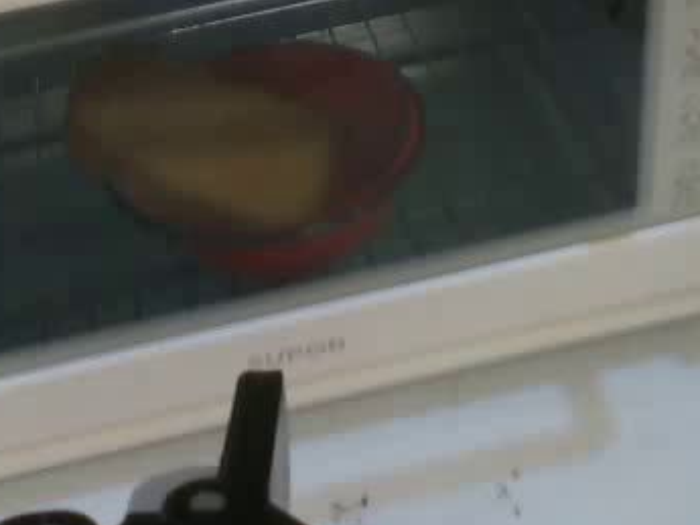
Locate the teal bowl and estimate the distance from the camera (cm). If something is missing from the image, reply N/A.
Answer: N/A
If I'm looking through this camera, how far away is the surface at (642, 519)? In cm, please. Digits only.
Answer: 50.6
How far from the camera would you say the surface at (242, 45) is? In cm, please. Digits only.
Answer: 46.5
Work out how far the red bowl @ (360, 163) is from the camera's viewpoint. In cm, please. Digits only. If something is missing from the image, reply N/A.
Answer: 50.7
